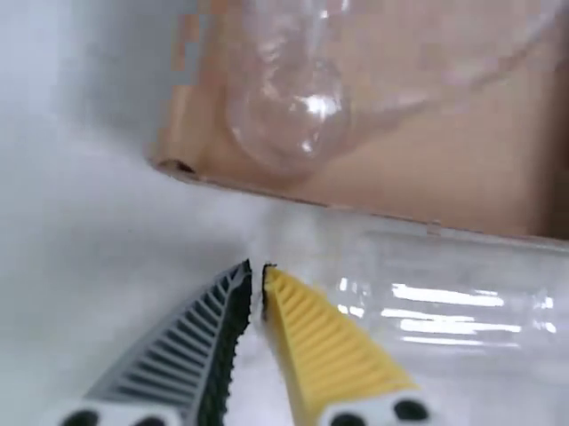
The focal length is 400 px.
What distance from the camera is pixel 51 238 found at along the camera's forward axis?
0.14 meters

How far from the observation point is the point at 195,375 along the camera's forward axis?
0.09 meters

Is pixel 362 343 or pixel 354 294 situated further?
pixel 354 294

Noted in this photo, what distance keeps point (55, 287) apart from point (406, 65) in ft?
0.51

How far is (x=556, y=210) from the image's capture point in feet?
0.55

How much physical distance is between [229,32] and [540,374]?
18.0cm

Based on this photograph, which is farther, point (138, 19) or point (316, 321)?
point (138, 19)

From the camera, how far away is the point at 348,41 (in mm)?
160

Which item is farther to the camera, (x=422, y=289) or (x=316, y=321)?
(x=422, y=289)

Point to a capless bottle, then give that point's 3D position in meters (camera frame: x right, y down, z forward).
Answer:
(444, 302), at (0.063, 0.035, 0.159)

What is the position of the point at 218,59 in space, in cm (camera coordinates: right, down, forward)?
(-2.5, -5.7, 14.8)

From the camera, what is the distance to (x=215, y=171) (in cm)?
15.2

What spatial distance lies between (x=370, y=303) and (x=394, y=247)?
0.02 metres

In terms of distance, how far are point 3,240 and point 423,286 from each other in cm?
15.2

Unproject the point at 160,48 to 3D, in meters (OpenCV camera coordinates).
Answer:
(-0.046, -0.060, 0.146)

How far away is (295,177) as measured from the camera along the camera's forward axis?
156 mm

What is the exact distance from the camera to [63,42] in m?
0.14

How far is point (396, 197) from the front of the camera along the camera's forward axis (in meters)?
0.16
